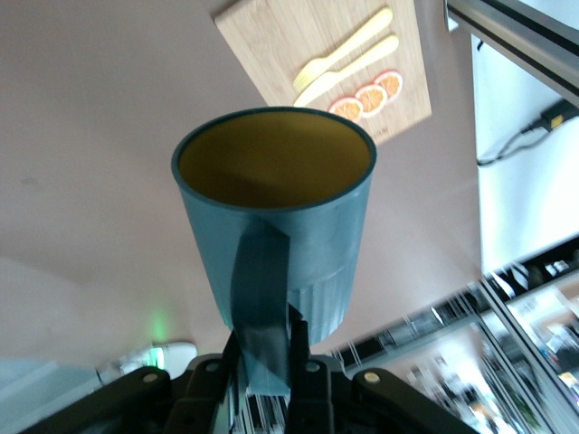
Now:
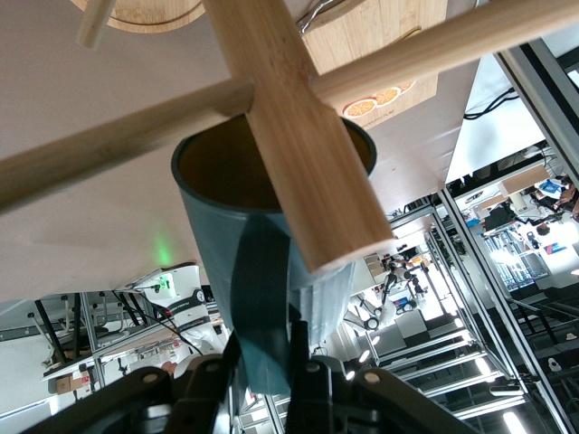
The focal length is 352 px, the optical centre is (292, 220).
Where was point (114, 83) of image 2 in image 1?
[76, 30]
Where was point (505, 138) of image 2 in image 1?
[540, 212]
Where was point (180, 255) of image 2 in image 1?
[175, 326]
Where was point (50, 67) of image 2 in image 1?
out of view
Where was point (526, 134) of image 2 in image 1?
[566, 210]
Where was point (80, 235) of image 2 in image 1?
[51, 256]
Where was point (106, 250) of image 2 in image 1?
[83, 292]
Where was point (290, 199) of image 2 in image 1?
moved
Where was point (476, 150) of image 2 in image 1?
[508, 224]
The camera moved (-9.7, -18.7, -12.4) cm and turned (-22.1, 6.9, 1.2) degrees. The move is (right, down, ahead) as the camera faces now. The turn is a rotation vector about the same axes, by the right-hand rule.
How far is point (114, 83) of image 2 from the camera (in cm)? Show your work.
In image 1: (76, 30)
Lens distortion: small
Without the rotation = (76, 30) rotated by (22.1, -6.9, -1.2) degrees = (-105, -241)
Parallax in y = -241 − 83 = -324 px
Pixels from centre = -241 − 220 = -461 px
Depth = (focal length × move down − pixels from centre × move ahead) / parallax = (352 × (-18.7) − (-461) × (-12.4)) / (-324) = (-6582.4 − 5716.4) / (-324) = -12298.8 / (-324) = 38.0 cm
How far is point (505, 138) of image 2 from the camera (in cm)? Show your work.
In image 1: (540, 212)
Lens distortion: small
Without the rotation = (540, 212) rotated by (22.1, -6.9, -1.2) degrees = (497, 69)
Parallax in y = 69 − 138 = -69 px
Pixels from centre = 69 − 220 = -151 px
Depth = (focal length × move down − pixels from centre × move ahead) / parallax = (352 × (-18.7) − (-151) × (-12.4)) / (-69) = (-6582.4 − 1872.4) / (-69) = -8454.8 / (-69) = 122.5 cm
